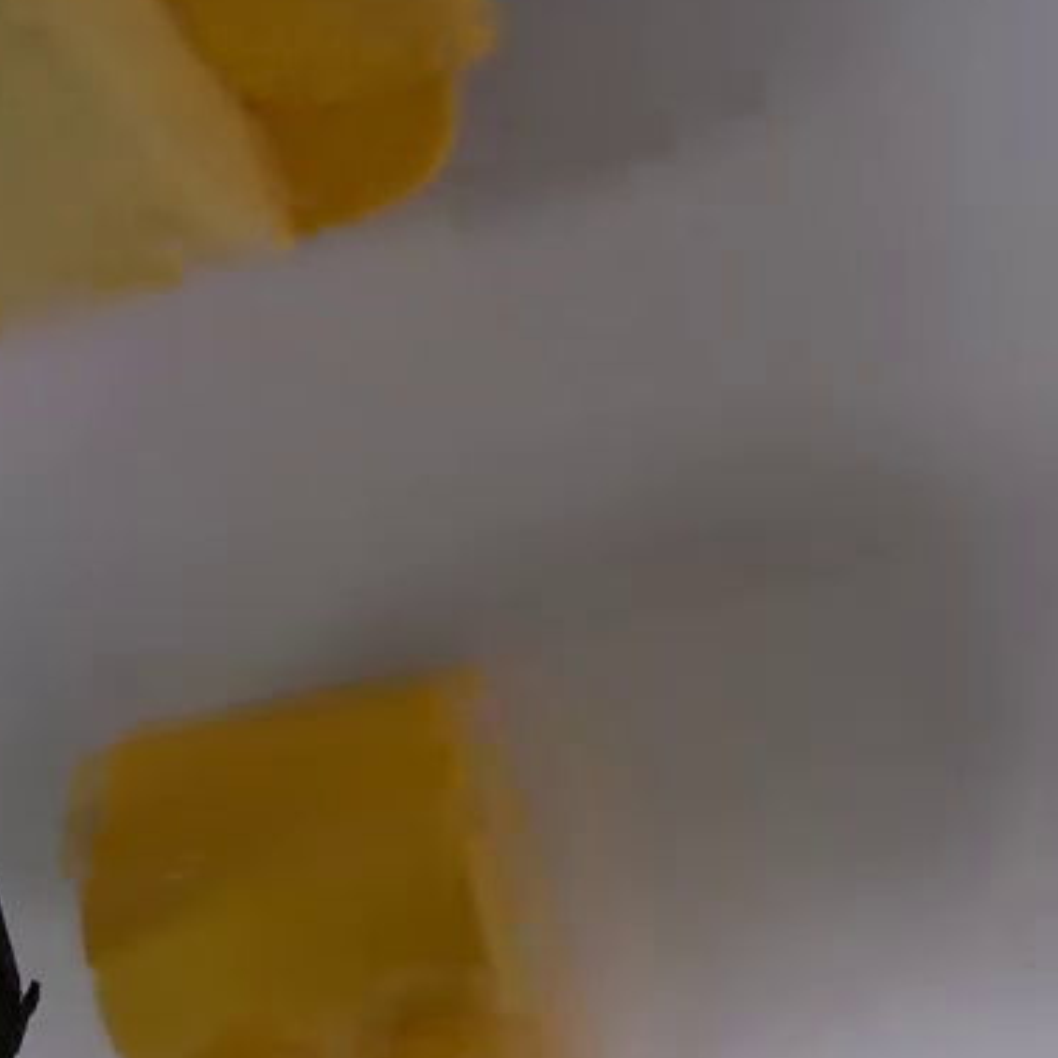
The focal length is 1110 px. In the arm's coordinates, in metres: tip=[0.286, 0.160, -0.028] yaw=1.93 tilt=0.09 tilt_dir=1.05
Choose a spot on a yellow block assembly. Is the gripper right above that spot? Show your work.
Yellow block assembly: pixel (332, 1008)
Spot straight below the gripper: (550, 897)
Error right in the picture ≈ -0.017 m
Error up in the picture ≈ 0.006 m (as if seen from straight overhead; perspective puts the point's pixel below the landing spot)
Picture right, in the arm's axes = (cos(yaw), sin(yaw)) = (cos(1.93), sin(1.93)) = (-0.352, 0.936)
Picture up, in the arm's axes = (-sin(yaw), cos(yaw)) = (-0.936, -0.352)
Move = error right × picture right + error up × picture up = -0.017 × (-0.352, 0.936) + 0.006 × (-0.936, -0.352) = (0.000, -0.018) m
Goal = tip + move = (0.286, 0.160) + (0.000, -0.018) = (0.286, 0.142) m
Distance to move = √(0.000² + (-0.018)²) = 0.018 m
Lined up (within 0.02 m)? 0.018 < 0.02, so yes
